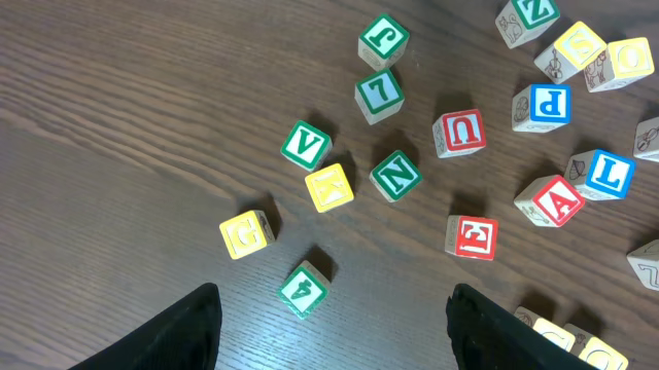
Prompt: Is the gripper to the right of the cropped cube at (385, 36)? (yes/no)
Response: no

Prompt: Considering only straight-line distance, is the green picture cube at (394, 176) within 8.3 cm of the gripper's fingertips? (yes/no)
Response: no

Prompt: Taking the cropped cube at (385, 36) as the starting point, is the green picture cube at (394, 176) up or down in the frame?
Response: down

